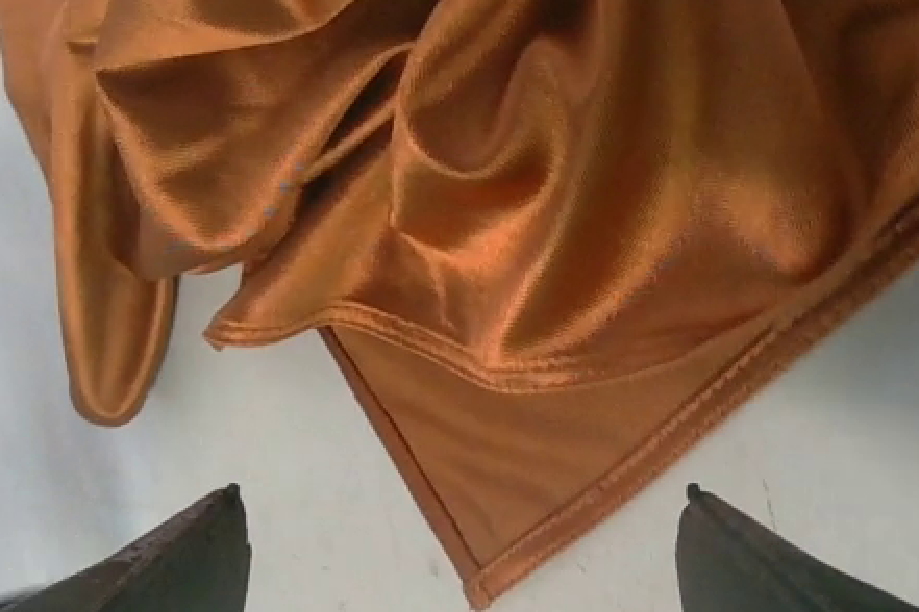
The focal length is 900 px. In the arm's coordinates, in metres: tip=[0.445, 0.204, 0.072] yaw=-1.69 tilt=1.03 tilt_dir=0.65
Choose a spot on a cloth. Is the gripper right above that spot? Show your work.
Cloth: pixel (563, 142)
Spot straight below the gripper: (670, 445)
Error right in the picture ≈ -0.008 m
Error up in the picture ≈ 0.060 m
Picture right, in the arm's axes = (cos(yaw), sin(yaw)) = (cos(-1.69), sin(-1.69)) = (-0.119, -0.993)
Picture up, in the arm's axes = (-sin(yaw), cos(yaw)) = (0.993, -0.119)
Move = error right × picture right + error up × picture up = -0.008 × (-0.119, -0.993) + 0.060 × (0.993, -0.119) = (0.061, 0.001) m
Goal = tip + move = (0.445, 0.204) + (0.061, 0.001) = (0.506, 0.205) m
Length of the move = √(0.061² + 0.001²) = 0.061 m
Lined up (within 0.02 m)? 0.061 ≥ 0.02, so no
